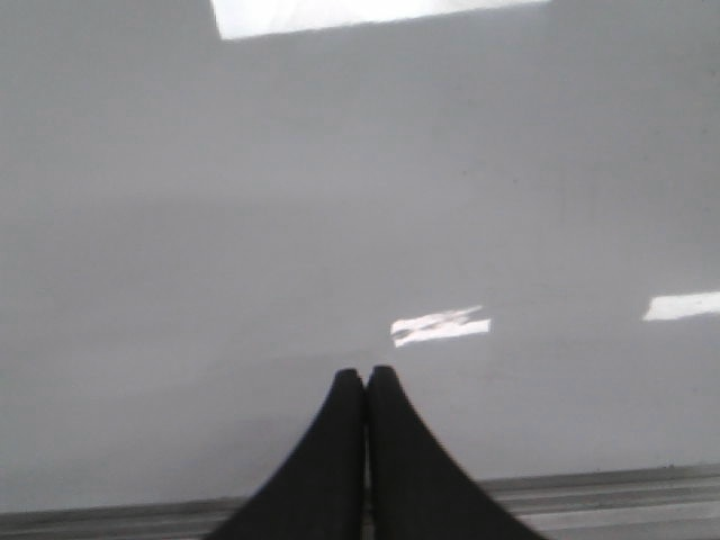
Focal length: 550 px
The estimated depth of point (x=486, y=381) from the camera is 16.1 cm.
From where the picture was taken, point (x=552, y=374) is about 15.8 cm away.
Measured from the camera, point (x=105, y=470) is 15.5 cm away.
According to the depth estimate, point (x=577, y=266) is 15.9 cm from the camera.
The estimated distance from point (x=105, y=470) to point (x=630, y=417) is 14.9 cm.
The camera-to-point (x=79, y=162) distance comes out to 15.9 cm.
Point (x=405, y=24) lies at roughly 16.0 cm from the camera.
